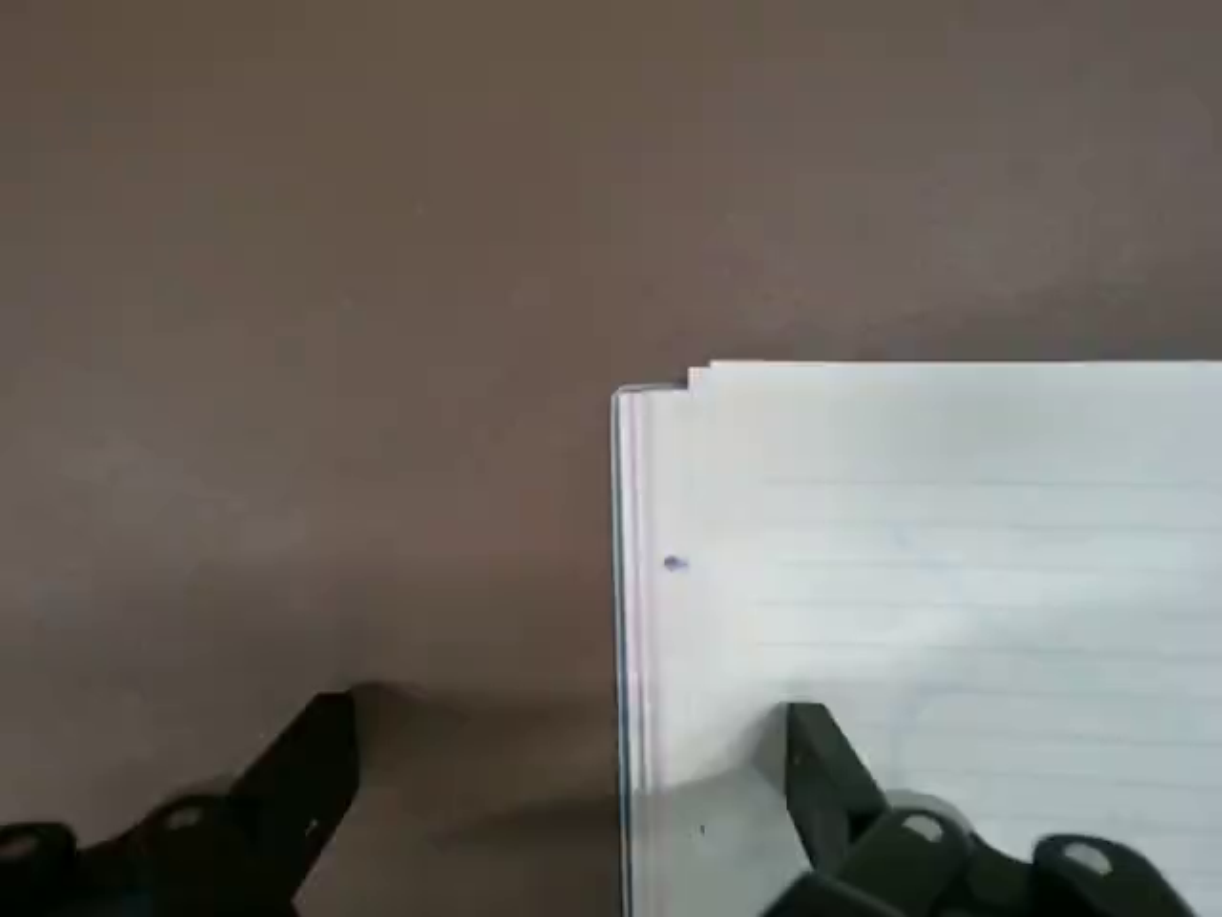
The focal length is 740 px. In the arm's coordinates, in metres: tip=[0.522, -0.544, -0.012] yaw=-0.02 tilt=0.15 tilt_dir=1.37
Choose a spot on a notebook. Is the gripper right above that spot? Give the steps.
Notebook: pixel (965, 554)
Going straight down, the gripper lands at: (575, 709)
Gap right in the picture ≈ 0.076 m
Gap up in the picture ≈ 0.034 m
Picture right, in the arm's axes = (cos(yaw), sin(yaw)) = (cos(-0.02), sin(-0.02)) = (1.000, -0.020)
Picture up, in the arm's axes = (-sin(yaw), cos(yaw)) = (0.020, 1.000)
Move = gap right · picture right + gap up · picture up = 0.076 · (1.000, -0.020) + 0.034 · (0.020, 1.000) = (0.077, 0.032) m
Target = tip + move = (0.522, -0.544) + (0.077, 0.032) = (0.599, -0.512) m
Distance to move = √(0.077² + 0.032²) = 0.083 m
Lined up (within 0.02 m)? 0.083 ≥ 0.02, so no
